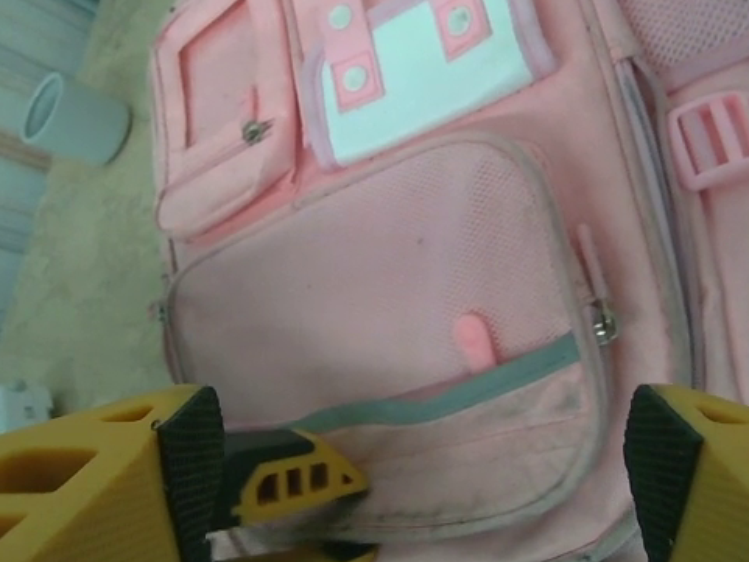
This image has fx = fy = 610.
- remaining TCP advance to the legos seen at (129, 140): Not in the image.
